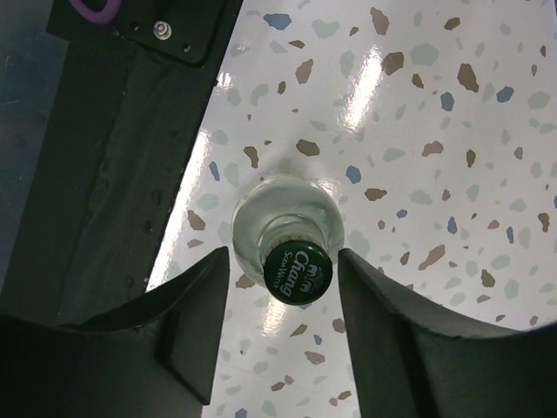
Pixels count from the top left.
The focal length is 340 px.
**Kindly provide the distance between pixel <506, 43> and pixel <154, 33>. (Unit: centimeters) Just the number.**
28.5

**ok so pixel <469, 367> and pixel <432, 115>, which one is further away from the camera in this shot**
pixel <432, 115>

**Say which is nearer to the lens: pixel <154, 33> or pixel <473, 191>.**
pixel <154, 33>

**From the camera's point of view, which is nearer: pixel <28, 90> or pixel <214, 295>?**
pixel <214, 295>

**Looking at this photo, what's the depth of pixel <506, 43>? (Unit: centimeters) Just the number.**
28.3

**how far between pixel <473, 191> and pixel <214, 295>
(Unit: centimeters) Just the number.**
27.4

